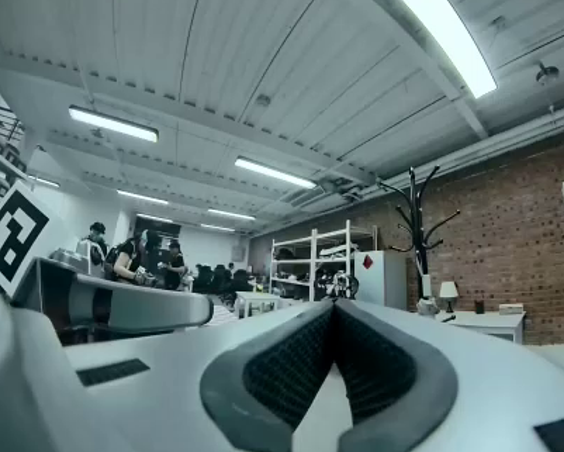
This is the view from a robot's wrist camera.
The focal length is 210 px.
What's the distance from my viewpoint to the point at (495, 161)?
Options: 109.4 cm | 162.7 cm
162.7 cm
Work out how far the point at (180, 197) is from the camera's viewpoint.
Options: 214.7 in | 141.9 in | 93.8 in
214.7 in
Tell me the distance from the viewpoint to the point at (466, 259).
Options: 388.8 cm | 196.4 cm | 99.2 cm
196.4 cm
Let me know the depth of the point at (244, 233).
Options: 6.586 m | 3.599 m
6.586 m
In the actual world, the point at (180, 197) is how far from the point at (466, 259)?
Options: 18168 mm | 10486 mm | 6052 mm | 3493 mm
6052 mm
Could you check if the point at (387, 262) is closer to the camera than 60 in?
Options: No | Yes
No
